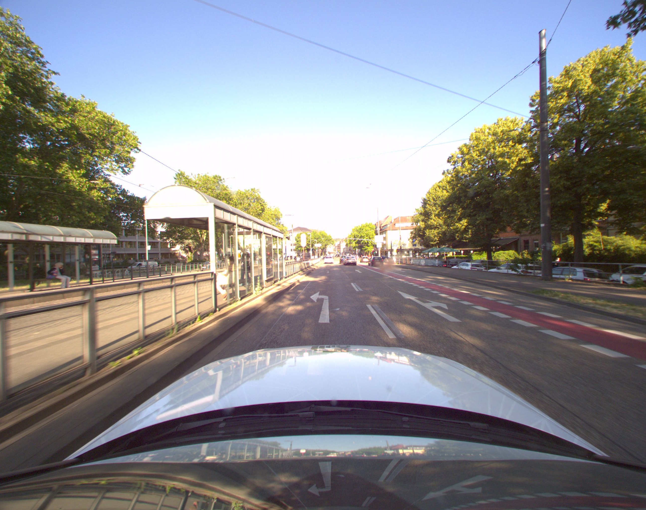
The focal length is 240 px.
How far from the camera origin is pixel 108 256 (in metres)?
31.0

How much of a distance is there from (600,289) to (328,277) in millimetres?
13353

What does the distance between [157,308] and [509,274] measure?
18403 millimetres

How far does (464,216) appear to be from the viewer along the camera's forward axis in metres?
28.1

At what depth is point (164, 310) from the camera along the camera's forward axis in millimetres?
5867

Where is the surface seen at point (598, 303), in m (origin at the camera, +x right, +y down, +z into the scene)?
(7.51, 1.36, 6.69)

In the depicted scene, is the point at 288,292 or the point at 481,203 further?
the point at 481,203

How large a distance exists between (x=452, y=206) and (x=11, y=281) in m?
37.8

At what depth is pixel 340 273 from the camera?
22035 mm

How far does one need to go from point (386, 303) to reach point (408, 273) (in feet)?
43.6

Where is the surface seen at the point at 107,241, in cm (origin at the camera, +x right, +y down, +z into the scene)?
(-1239, -69, 1360)

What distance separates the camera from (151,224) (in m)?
34.1

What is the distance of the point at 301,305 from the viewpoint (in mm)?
7577

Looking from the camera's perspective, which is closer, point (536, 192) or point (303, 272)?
point (303, 272)

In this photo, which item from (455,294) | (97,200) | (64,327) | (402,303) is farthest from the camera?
(97,200)

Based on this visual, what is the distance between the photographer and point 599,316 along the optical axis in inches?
226

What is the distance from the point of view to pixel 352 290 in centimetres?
1055

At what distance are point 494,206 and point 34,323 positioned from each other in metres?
33.9

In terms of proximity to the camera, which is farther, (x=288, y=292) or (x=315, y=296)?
(x=288, y=292)

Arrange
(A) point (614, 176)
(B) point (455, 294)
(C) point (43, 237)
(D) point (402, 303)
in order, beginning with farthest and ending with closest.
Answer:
(A) point (614, 176)
(C) point (43, 237)
(B) point (455, 294)
(D) point (402, 303)

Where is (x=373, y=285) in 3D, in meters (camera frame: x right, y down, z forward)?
(2.35, 1.60, 12.26)

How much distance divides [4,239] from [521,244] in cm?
5560

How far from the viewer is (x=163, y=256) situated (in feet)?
229
